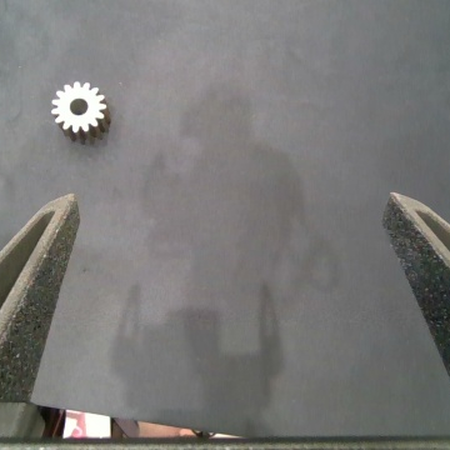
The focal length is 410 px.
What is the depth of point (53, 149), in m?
0.338
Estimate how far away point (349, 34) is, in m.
0.369
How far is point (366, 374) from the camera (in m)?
0.321
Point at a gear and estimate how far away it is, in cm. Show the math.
Position in the image: (81, 114)
Opposite edges: (63, 90), (100, 134)
Size in pixels = sqrt((100 - 63)^2 + (134 - 90)^2) = 57 px
True size: about 4.4 cm
Depth = focal length * true size / size in pixels = 410 * 4.4 / 57 = 31.6 cm
